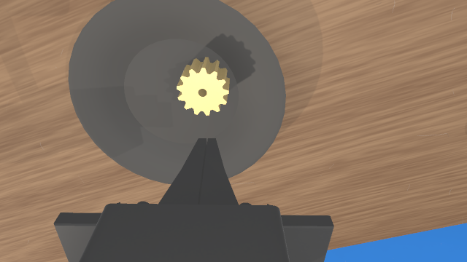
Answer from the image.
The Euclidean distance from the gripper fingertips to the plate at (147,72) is 0.105 m.
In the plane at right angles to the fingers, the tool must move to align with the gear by 0.004 m to the left and 0.011 m up.
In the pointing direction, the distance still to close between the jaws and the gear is 0.065 m.
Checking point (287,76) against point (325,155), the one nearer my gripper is point (287,76).
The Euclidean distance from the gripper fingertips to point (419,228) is 0.286 m.
